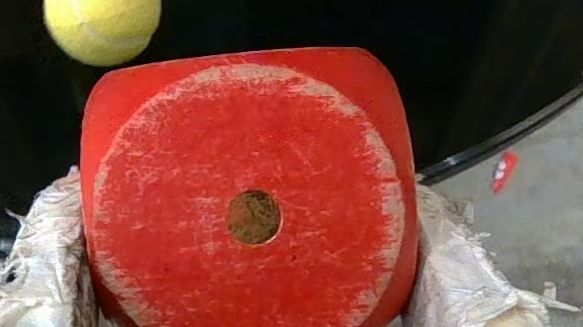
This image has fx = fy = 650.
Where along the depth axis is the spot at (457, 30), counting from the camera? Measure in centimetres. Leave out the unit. 41.4
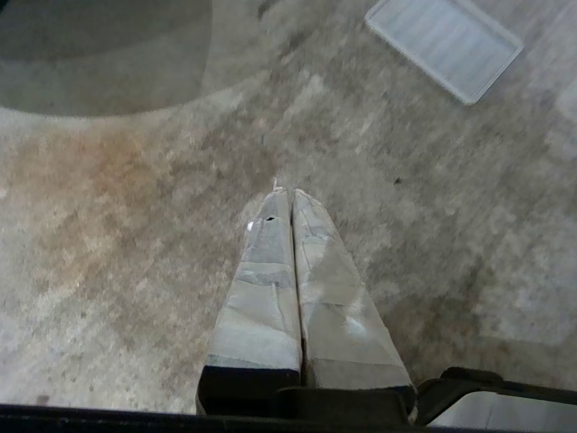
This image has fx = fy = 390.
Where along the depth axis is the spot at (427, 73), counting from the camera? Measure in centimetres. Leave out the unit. 77.5
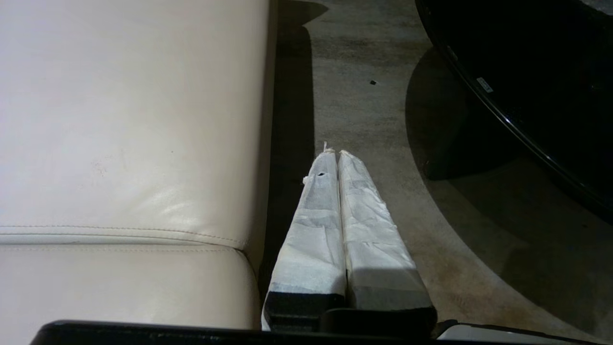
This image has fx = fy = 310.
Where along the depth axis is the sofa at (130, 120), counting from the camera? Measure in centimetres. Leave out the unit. 32.6
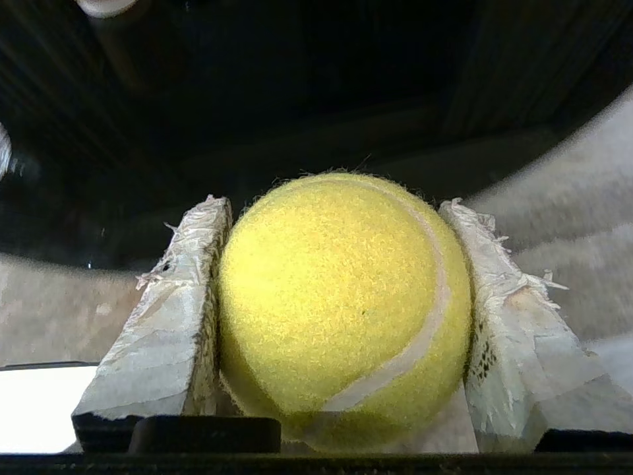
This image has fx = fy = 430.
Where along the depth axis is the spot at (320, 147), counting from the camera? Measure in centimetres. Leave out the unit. 29.5
